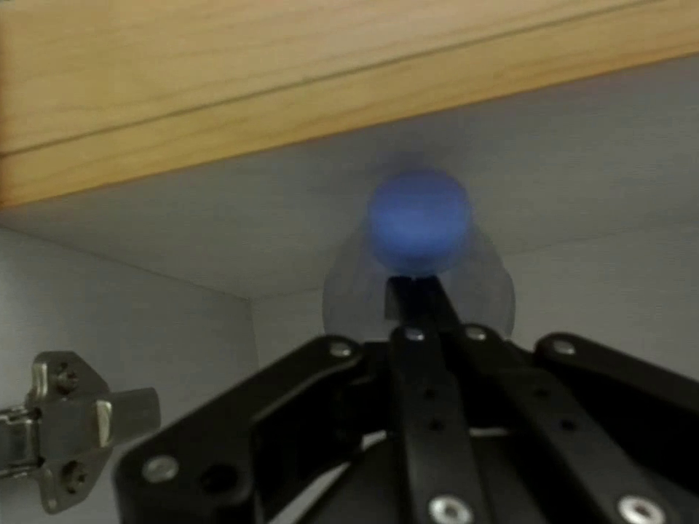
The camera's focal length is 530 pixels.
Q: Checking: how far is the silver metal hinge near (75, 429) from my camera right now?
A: approximately 14.9cm
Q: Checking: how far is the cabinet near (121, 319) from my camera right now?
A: approximately 22.7cm
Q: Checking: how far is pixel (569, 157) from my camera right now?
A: approximately 19.8cm
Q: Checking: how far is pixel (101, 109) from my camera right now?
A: approximately 15.2cm
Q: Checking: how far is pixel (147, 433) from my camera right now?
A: approximately 18.7cm
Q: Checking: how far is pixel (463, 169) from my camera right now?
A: approximately 19.0cm
